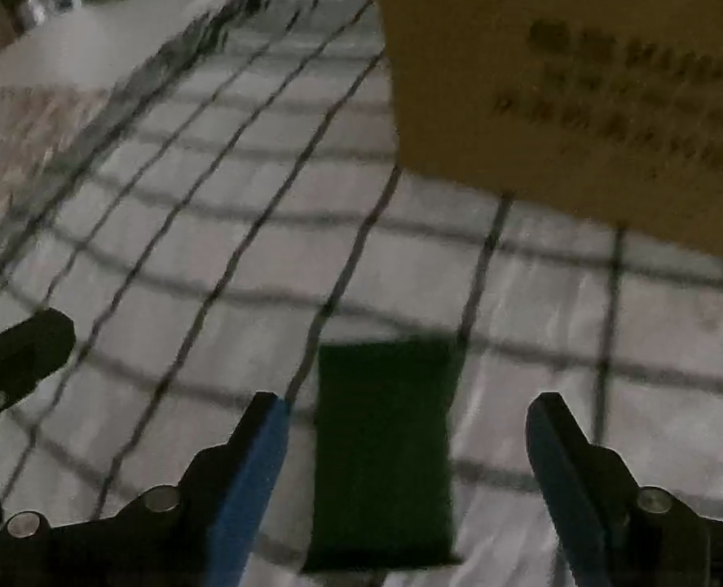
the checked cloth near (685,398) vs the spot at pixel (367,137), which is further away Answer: the spot at pixel (367,137)
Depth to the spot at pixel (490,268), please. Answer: 21.3 centimeters
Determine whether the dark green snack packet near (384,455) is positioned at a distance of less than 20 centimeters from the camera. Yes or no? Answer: yes
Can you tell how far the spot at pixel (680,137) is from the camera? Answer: 15.6 centimeters
